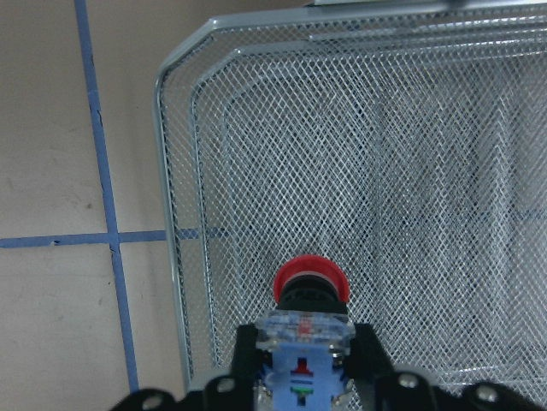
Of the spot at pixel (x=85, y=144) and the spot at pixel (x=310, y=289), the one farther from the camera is the spot at pixel (x=85, y=144).
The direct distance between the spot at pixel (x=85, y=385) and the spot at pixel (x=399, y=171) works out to 0.383 meters.
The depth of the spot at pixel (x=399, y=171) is 0.340 meters.
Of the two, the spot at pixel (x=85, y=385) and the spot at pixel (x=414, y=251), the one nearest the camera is the spot at pixel (x=414, y=251).
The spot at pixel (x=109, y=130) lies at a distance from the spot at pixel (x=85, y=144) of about 0.027 meters.
